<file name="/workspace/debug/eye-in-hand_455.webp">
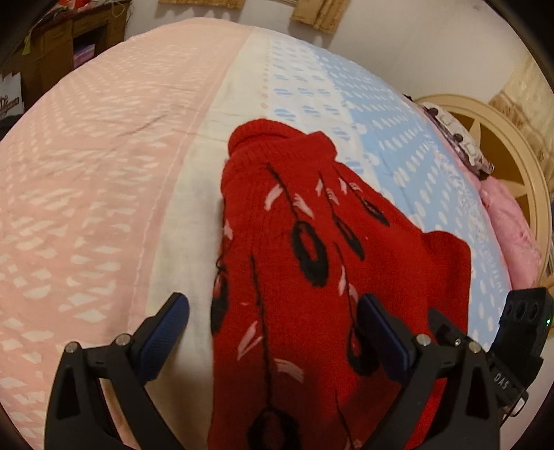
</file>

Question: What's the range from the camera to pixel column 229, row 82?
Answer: The distance from the camera to pixel column 229, row 82 is 9.8 inches.

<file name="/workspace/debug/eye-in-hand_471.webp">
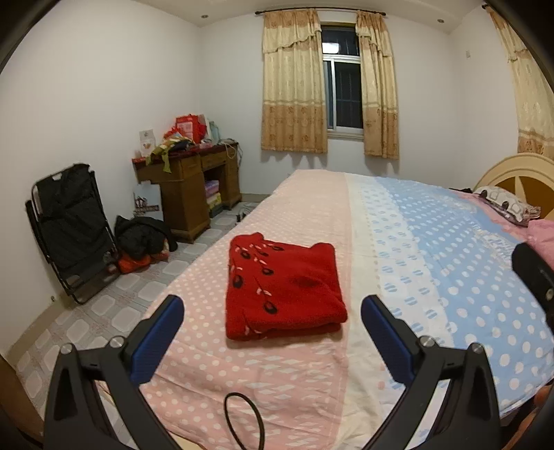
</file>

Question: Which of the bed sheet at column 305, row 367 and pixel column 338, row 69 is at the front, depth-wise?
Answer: Of the bed sheet at column 305, row 367 and pixel column 338, row 69, nearest the camera position is the bed sheet at column 305, row 367.

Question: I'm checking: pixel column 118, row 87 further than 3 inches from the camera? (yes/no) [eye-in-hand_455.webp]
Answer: Yes

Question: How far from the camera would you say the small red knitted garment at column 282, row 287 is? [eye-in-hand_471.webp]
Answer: Seen from the camera, the small red knitted garment at column 282, row 287 lies at a depth of 13.6 inches.

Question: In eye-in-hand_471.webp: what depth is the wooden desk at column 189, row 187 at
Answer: From the lens, the wooden desk at column 189, row 187 is about 66.0 inches away.

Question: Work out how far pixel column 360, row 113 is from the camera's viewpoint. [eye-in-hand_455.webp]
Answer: Pixel column 360, row 113 has a depth from the camera of 14.2 inches.

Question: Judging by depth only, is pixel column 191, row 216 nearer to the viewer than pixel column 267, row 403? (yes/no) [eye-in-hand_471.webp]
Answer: No

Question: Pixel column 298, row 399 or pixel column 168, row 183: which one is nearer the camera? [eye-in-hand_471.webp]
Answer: Comparing pixel column 298, row 399 with pixel column 168, row 183, the nearer to the camera is pixel column 298, row 399.

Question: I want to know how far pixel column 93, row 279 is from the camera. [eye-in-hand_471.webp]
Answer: The range from the camera to pixel column 93, row 279 is 46.4 inches.

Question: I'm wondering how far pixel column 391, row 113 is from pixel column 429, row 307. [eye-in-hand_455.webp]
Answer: distance from pixel column 429, row 307 to pixel column 391, row 113 is roughly 23.5 inches

